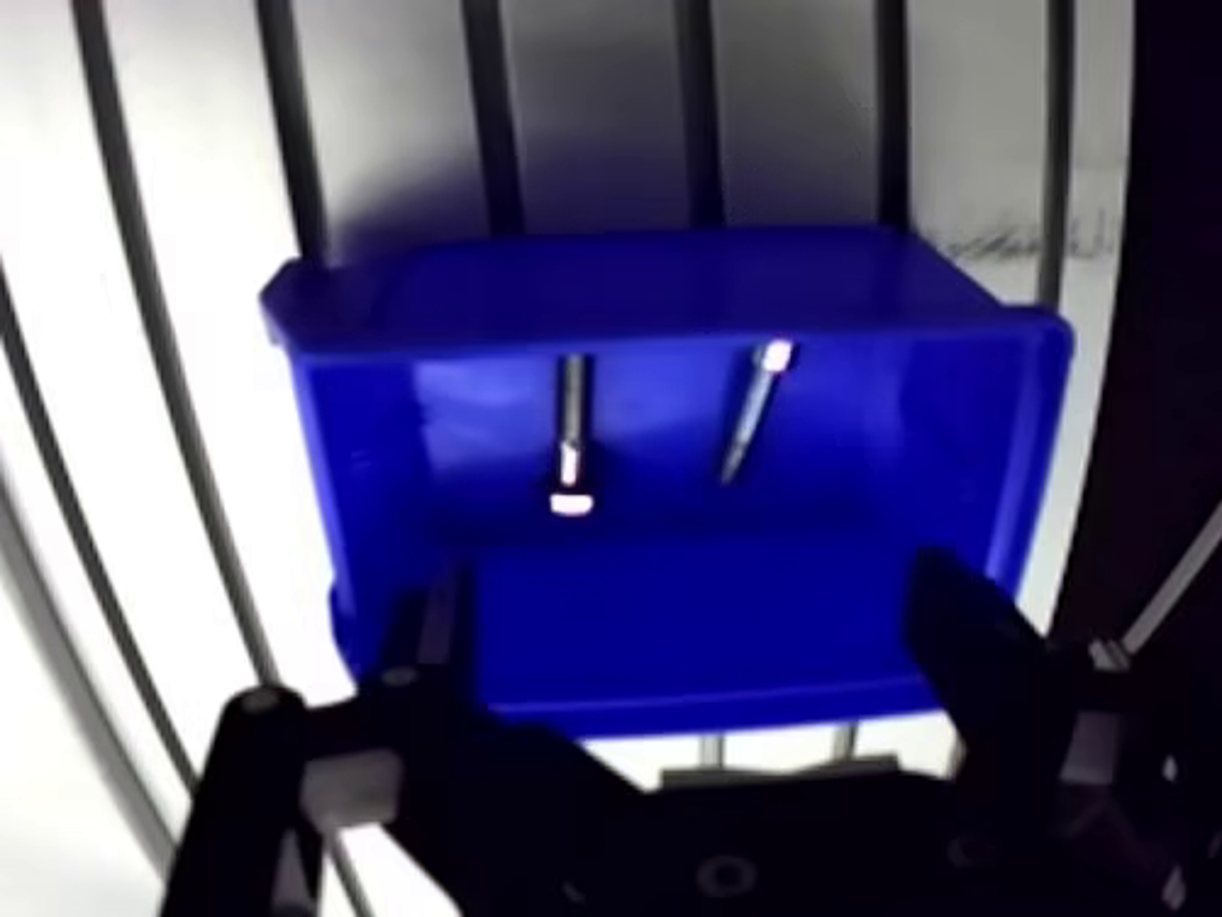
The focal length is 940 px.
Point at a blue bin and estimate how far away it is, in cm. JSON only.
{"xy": [650, 293], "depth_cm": 19.1}
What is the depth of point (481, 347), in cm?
17.2
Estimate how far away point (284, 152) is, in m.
0.223
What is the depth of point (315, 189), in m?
0.230
